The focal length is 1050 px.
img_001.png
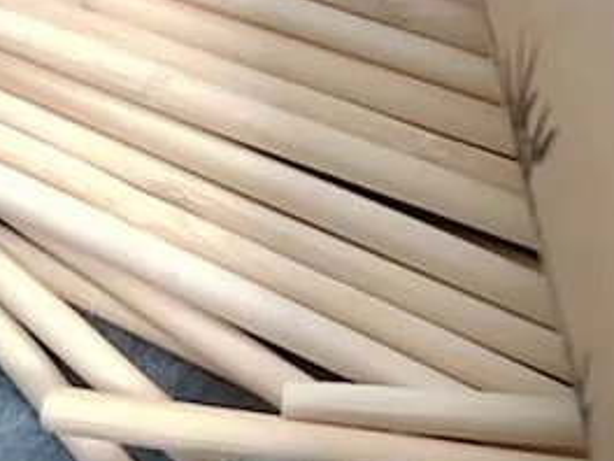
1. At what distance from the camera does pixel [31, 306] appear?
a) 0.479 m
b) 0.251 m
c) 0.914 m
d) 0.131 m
d)
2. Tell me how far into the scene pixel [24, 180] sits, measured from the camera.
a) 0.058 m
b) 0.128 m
b)
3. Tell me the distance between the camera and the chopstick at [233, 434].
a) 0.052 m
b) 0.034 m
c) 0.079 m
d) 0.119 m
d)
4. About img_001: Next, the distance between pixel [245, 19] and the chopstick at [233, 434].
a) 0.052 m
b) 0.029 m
a)
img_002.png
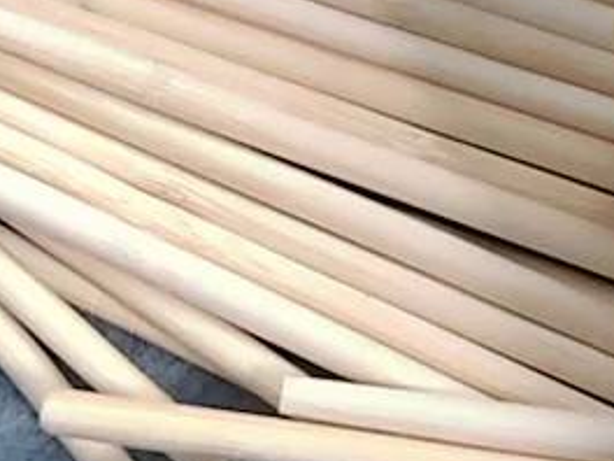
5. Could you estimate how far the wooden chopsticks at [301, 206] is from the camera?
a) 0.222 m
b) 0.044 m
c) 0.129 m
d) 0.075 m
c)
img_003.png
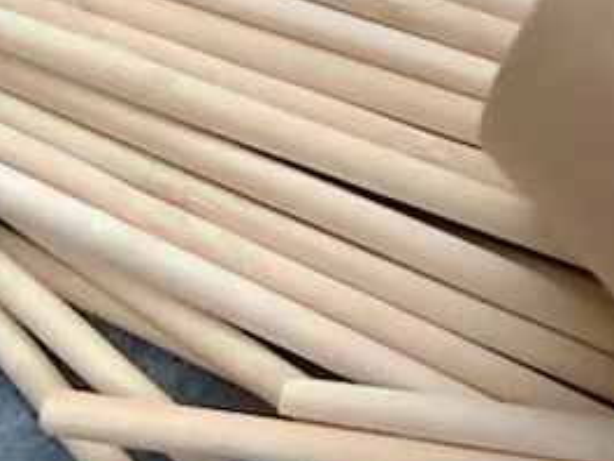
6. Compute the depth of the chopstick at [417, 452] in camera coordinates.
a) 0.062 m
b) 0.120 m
b)
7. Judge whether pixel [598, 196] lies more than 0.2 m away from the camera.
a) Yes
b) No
b)
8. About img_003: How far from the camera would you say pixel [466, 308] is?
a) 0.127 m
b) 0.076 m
a)
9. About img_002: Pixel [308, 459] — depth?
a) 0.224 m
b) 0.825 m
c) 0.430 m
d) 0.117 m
d)
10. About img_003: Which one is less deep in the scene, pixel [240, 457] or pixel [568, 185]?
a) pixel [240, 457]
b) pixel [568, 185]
b)
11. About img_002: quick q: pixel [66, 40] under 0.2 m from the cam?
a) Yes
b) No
a)
